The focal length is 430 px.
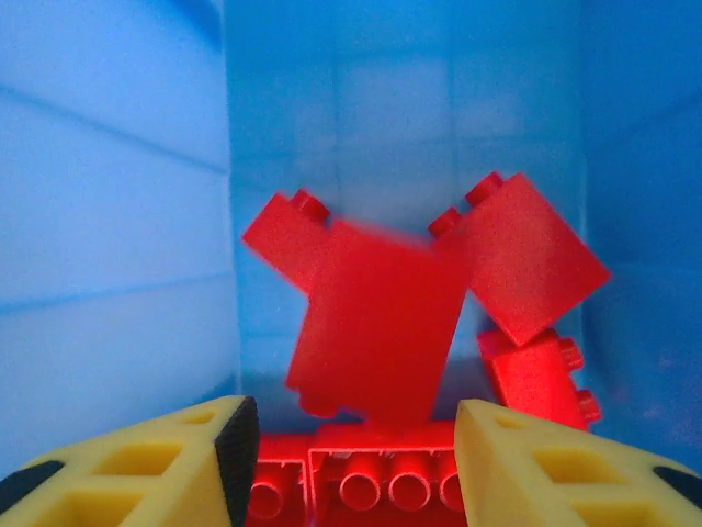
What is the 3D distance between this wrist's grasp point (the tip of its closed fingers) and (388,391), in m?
0.02

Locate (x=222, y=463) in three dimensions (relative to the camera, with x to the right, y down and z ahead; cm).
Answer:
(-2.1, 3.3, 7.2)

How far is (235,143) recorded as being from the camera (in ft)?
0.53

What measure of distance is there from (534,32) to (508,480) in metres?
0.14

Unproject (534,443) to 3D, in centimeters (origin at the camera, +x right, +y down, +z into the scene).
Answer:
(3.0, 2.9, 7.0)

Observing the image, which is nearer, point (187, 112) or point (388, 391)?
point (388, 391)

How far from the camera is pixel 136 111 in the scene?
0.11 metres

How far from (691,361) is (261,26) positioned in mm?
166

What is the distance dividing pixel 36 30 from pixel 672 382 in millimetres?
155

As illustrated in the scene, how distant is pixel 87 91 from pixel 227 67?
0.08 meters

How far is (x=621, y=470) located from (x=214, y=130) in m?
0.15

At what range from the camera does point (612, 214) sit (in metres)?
0.12

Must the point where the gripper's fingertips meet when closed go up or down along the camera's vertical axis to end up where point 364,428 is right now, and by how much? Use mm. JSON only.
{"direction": "down", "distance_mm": 23}

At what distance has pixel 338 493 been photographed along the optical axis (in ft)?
0.47

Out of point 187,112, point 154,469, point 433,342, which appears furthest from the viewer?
point 187,112

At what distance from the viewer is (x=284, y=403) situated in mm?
163

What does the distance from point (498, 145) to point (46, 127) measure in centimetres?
12.9

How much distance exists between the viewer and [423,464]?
0.14m

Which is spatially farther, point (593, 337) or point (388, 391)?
point (593, 337)

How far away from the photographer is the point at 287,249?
0.13 m

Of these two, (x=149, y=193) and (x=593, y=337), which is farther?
(x=593, y=337)

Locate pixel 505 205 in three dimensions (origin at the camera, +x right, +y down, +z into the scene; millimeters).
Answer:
(44, -16, 120)

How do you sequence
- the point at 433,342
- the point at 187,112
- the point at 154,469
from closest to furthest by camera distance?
the point at 154,469
the point at 433,342
the point at 187,112

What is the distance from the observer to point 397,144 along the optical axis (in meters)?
0.15

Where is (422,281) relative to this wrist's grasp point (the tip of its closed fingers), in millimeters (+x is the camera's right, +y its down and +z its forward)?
(17, -29, 13)

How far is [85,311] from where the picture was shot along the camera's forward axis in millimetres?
92

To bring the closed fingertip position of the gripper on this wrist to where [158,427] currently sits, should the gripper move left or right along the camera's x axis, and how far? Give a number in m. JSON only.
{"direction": "left", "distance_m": 0.035}
